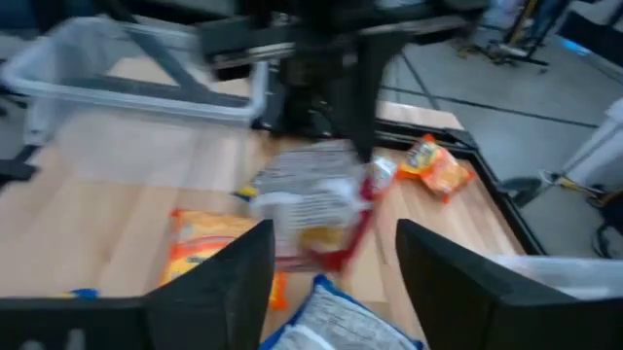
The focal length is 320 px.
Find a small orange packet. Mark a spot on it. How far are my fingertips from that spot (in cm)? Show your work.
Where the fingertips would meet: at (339, 230), depth ≈ 10.9 cm
Small orange packet: at (431, 165), depth ≈ 54.4 cm
Ahead = object depth - fingertip depth = 54.4 - 10.9 = 43.5 cm
Right of the fingertips ≈ 20.2 cm
Down from the fingertips ≈ -3.7 cm
Distance = √(ahead² + right² + down²) = √(43.5² + 20.2² + (-3.7)²) = 48.1 cm
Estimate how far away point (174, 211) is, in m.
0.376
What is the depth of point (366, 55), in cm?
19.2
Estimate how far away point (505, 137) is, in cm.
265.2
